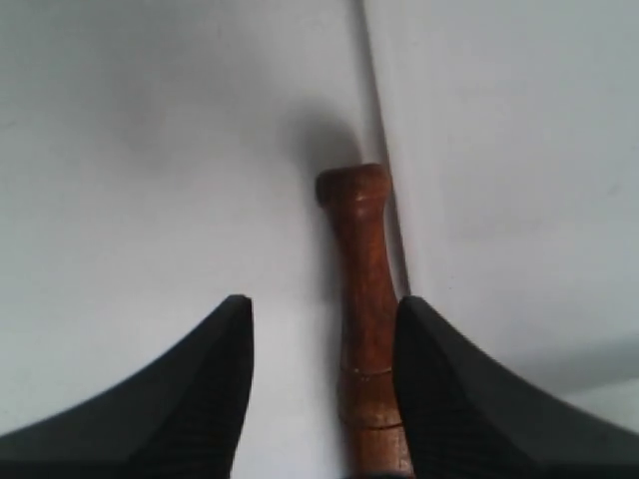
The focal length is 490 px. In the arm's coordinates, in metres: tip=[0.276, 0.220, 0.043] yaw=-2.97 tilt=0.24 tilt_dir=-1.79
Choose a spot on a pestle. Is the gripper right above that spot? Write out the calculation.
Pestle: pixel (361, 300)
Where the gripper would land: (305, 289)
Offset right in the image ≈ 0.016 m
Offset up in the image ≈ 0.001 m
Image right, in the arm's axes = (cos(yaw), sin(yaw)) = (cos(-2.97), sin(-2.97)) = (-0.985, -0.171)
Image up, in the arm's axes = (-sin(yaw), cos(yaw)) = (0.171, -0.985)
Move = offset right × image right + offset up × image up = 0.016 × (-0.985, -0.171) + 0.001 × (0.171, -0.985) = (-0.016, -0.004) m
Target = tip + move = (0.276, 0.220) + (-0.016, -0.004) = (0.260, 0.216) m
Distance to move = √((-0.016)² + (-0.004)²) = 0.016 m
Lined up (within 0.02 m)? 0.016 < 0.02, so yes
